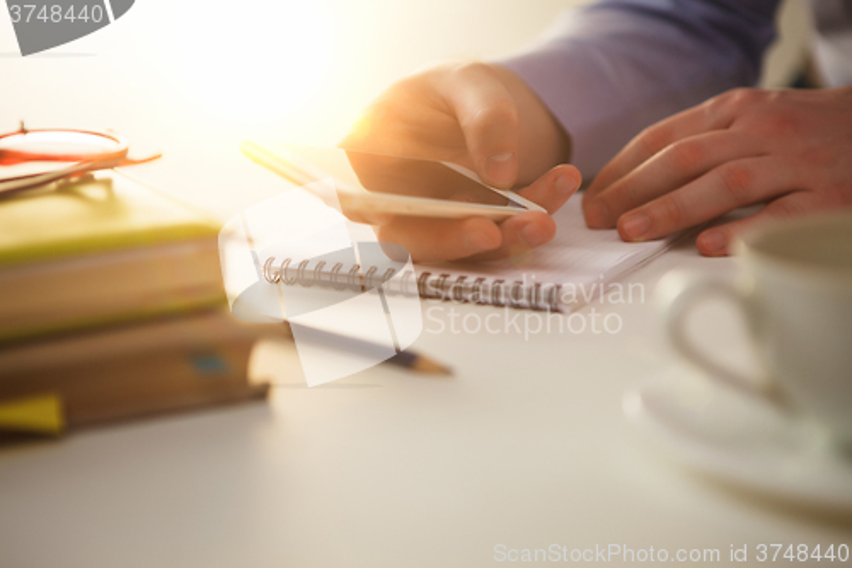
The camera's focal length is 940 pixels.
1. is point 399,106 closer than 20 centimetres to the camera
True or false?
false
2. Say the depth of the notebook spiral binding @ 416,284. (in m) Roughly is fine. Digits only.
0.39
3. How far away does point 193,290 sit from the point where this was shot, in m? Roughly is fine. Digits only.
0.30
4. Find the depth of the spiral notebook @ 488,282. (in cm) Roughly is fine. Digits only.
38
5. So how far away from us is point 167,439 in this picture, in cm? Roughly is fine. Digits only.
29
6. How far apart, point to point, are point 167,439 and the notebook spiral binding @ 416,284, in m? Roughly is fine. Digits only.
0.13
